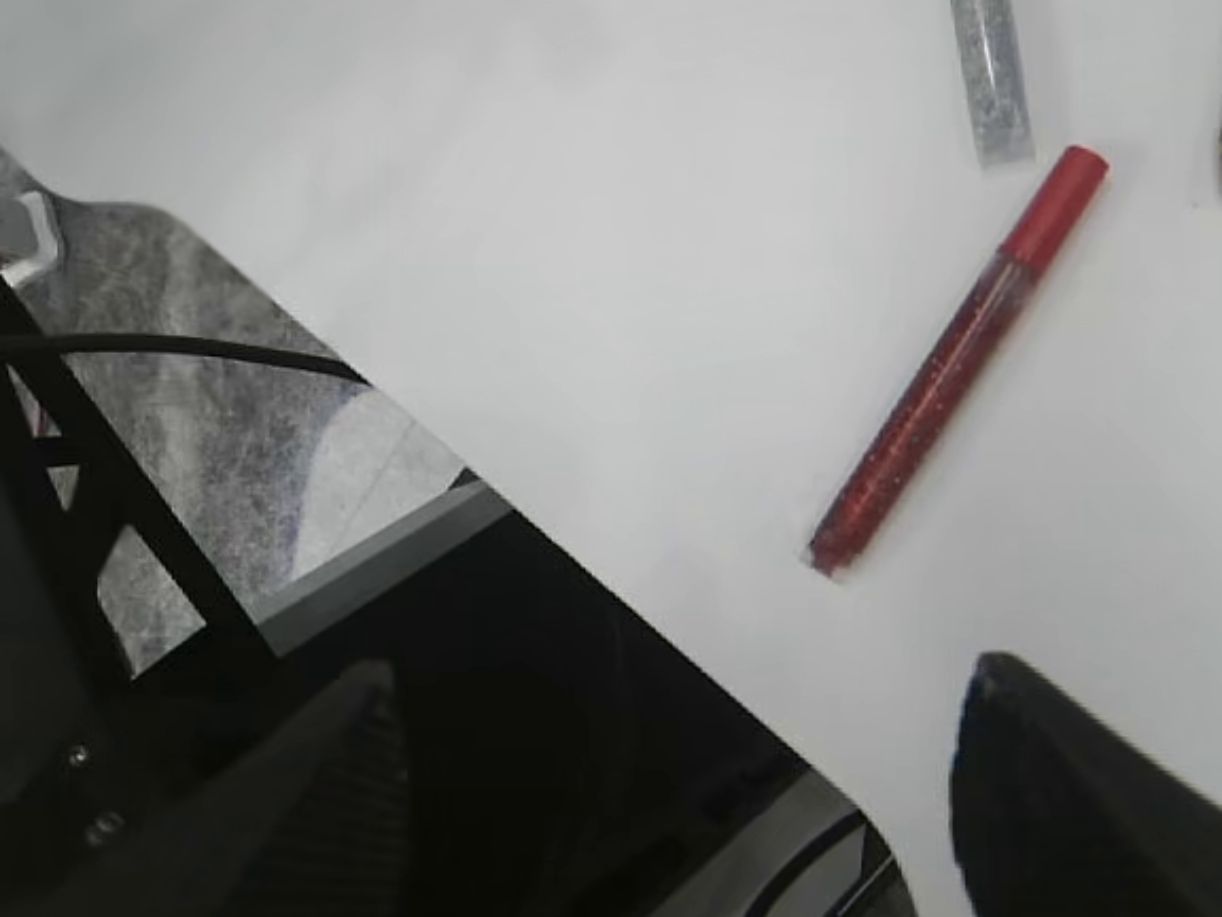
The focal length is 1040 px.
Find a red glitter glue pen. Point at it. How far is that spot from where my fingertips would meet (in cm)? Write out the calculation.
Where the fingertips would meet: pixel (672, 687), depth ≈ 12.1 cm
Red glitter glue pen: pixel (1010, 277), depth ≈ 27.3 cm
Forward = object depth - fingertip depth = 27.3 - 12.1 = 15.2 cm
Right of the fingertips ≈ 8.7 cm
Down from the fingertips ≈ -7.6 cm
Total distance = √(forward² + right² + down²) = √(15.2² + 8.7² + (-7.6)²) = 19.1 cm
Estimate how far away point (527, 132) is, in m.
0.334
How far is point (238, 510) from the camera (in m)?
1.260
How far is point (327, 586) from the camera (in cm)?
72.9
